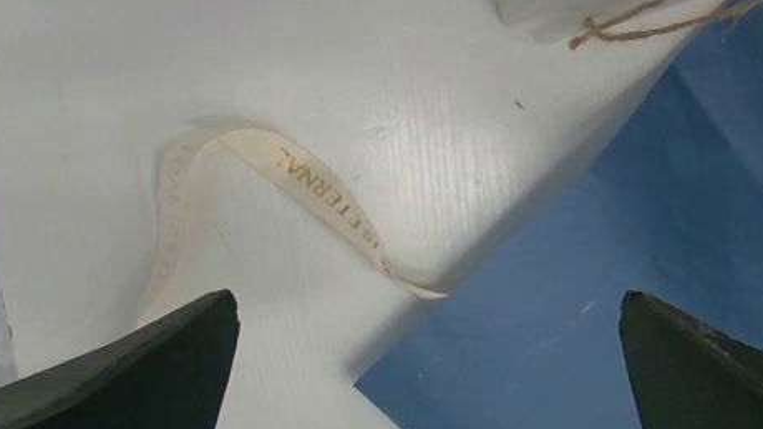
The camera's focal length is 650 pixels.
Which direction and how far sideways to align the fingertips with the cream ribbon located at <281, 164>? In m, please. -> 0.081 left
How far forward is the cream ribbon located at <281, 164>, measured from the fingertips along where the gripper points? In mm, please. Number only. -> 171
